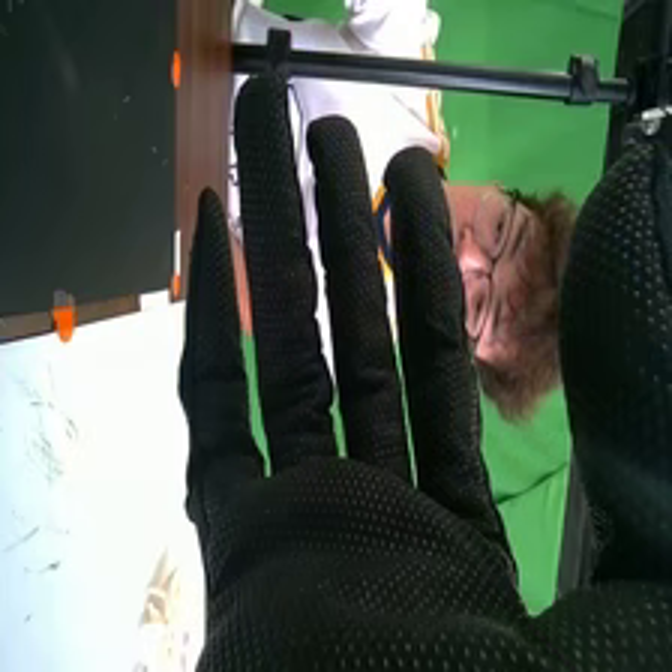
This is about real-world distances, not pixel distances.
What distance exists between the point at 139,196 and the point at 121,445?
0.112 m

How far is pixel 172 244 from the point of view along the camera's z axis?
0.323m

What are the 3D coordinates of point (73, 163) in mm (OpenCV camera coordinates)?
(-165, -60, 208)

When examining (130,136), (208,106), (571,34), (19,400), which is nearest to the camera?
(19,400)

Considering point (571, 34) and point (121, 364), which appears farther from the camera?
point (571, 34)

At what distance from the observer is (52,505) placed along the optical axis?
0.682 ft

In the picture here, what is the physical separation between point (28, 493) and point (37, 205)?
93mm

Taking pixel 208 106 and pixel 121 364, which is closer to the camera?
pixel 121 364

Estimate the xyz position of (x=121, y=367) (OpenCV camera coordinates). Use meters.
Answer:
(-0.169, 0.015, 0.261)

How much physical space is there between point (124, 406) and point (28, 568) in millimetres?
83

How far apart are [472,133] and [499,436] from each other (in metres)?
0.567

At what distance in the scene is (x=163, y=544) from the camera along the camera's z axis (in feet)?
1.066

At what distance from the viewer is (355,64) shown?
425 millimetres

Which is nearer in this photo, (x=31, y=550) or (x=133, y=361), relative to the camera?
(x=31, y=550)

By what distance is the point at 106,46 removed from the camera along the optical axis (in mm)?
229

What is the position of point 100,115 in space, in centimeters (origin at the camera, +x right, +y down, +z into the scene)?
(-16.1, -8.3, 22.7)

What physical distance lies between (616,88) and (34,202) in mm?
560

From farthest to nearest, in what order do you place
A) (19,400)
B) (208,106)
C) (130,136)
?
(208,106) → (130,136) → (19,400)

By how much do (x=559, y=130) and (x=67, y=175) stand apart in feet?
4.110

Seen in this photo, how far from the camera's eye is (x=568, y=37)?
1.007 metres

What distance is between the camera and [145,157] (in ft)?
0.906

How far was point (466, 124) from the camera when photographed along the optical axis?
1075 millimetres

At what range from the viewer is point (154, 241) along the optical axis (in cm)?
29.3
